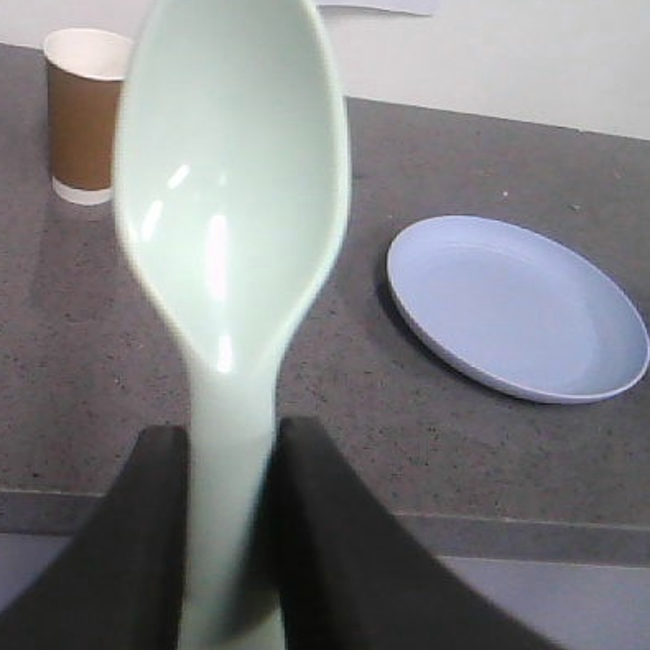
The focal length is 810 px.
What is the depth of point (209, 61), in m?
0.139
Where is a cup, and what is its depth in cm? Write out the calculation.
Location: (101, 51)
Edge pixels: (65, 198), (89, 30)
Size in pixels = sqrt((89 - 65)^2 + (198 - 30)^2) = 170 px
Physical size: about 14.5 cm
Distance from the camera = focal length * physical size / size in pixels = 810 * 14.5 / 170 = 69.1 cm
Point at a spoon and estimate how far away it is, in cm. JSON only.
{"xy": [232, 175], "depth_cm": 13.5}
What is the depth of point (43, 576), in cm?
7.9
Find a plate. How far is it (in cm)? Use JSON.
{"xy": [506, 303], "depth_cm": 72.1}
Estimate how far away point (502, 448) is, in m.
0.595
